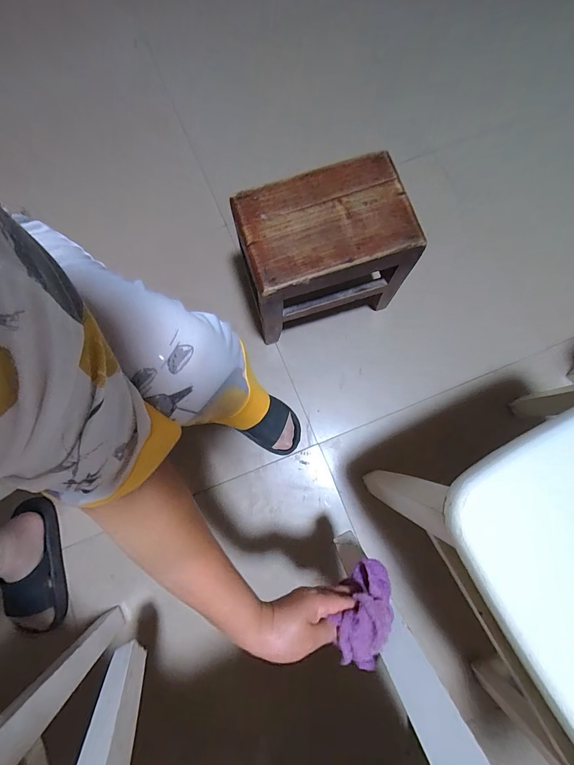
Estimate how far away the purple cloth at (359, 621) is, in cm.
40.4
